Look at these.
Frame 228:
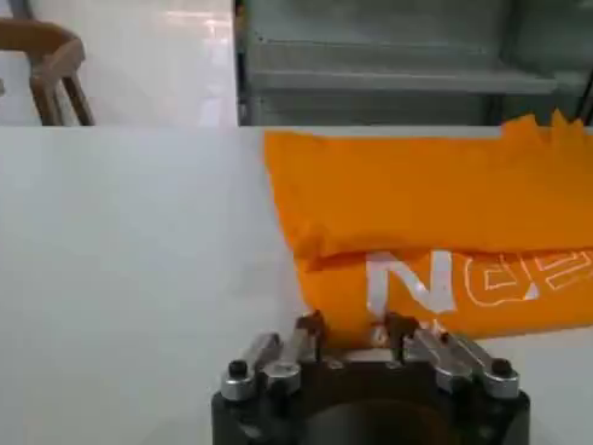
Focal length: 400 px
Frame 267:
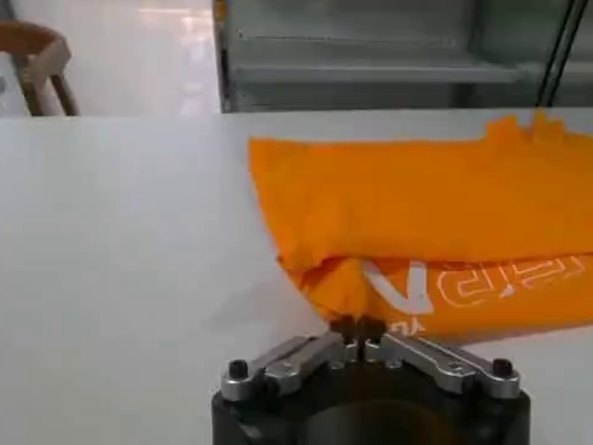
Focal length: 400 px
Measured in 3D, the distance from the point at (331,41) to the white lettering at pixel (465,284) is 1327 mm.
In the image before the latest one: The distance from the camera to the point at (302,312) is 242 mm.
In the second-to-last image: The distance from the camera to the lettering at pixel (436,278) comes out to 256 mm.
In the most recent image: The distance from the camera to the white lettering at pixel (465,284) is 276 mm.
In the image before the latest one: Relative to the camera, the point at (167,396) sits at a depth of 196 mm.
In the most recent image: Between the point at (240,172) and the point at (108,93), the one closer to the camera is the point at (240,172).
